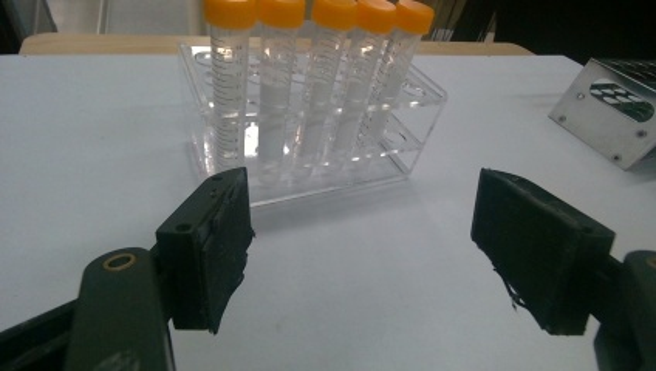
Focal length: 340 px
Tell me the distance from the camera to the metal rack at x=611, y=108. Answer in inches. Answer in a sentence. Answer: That's 14 inches.
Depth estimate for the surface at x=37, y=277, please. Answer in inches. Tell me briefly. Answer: 6 inches, roughly.
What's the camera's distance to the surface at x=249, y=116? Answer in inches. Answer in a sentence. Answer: The camera is 7 inches from the surface at x=249, y=116.
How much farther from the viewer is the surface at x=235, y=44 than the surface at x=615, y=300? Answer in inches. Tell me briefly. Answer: Roughly 3 inches.
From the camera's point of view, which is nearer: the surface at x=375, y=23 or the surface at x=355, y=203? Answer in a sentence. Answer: The surface at x=375, y=23 sits closer.
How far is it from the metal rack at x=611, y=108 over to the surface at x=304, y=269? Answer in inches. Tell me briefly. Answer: Around 14 inches, point to point.
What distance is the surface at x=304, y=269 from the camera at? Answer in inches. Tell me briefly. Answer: 7 inches from the camera.
